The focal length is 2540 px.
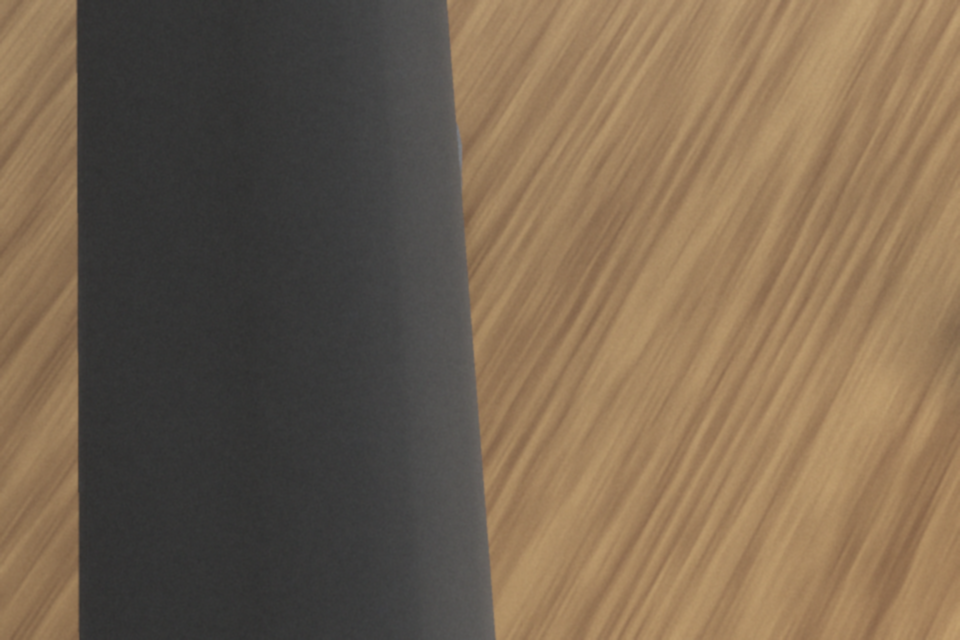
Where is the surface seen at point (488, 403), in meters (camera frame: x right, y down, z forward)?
(0.003, 0.032, 0.967)

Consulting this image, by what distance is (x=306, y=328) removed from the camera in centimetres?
34.5

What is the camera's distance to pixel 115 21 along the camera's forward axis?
14.83 inches

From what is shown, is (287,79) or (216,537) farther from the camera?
(287,79)

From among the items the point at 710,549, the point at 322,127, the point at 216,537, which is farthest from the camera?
the point at 710,549

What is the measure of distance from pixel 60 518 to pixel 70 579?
25 millimetres

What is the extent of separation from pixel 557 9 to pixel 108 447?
72.7cm

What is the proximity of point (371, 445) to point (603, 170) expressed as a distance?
0.68m

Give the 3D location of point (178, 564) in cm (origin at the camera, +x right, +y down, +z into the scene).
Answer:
(-4.0, 3.2, 33.4)

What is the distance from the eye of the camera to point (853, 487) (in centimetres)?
95.0

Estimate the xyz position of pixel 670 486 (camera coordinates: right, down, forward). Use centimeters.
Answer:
(7.1, 6.2, 95.0)

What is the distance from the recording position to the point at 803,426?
96.2cm

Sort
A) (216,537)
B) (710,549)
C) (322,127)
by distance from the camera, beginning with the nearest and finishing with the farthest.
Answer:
(216,537)
(322,127)
(710,549)

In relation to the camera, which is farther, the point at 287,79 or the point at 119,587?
the point at 287,79

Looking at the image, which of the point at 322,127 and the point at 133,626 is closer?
the point at 133,626

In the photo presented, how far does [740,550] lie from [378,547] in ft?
2.02

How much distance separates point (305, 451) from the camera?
0.34 meters

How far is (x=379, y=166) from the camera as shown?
0.36m

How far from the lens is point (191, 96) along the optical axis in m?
0.36

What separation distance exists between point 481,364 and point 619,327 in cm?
5.6

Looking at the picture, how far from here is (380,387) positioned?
346 millimetres

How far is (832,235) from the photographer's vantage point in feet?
3.29

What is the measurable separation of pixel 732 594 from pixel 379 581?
1.995 ft
